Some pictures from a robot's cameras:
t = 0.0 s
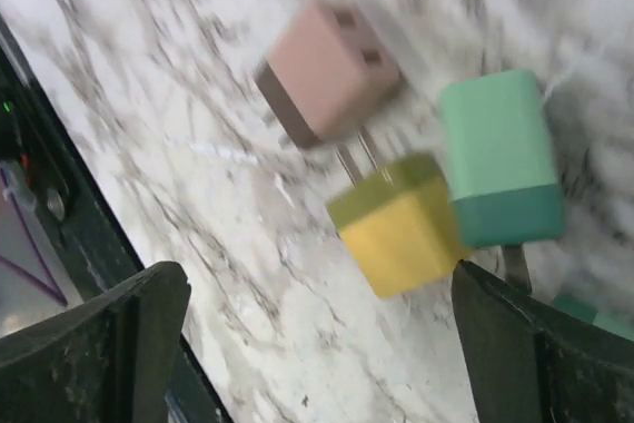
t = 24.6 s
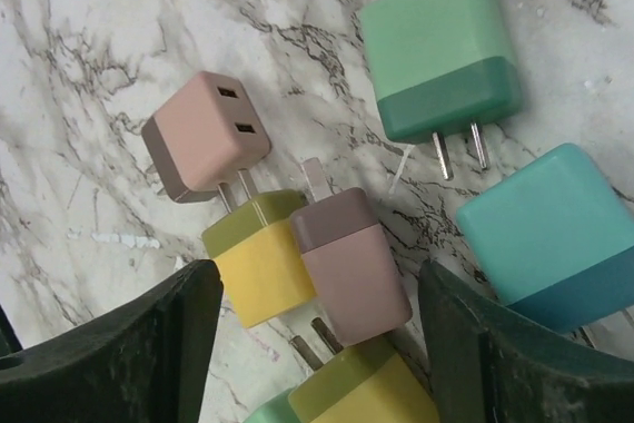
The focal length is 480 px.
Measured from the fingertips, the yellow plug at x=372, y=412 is 5.7 centimeters away.
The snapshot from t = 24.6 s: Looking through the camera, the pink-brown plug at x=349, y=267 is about 16.4 centimeters away.
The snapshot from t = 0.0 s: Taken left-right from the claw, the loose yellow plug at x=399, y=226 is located 2.8 centimeters to the right.
